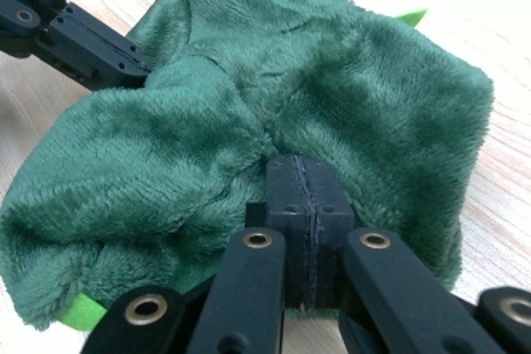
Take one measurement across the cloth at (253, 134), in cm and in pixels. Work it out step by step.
Real size ≈ 12.0 cm
Endpoints: (30, 157), (488, 110)
Size in the image = √((488 − 30)² + (157 − 110)²) = 460 px
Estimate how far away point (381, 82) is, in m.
0.098
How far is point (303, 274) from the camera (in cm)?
8.0
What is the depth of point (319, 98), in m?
0.108
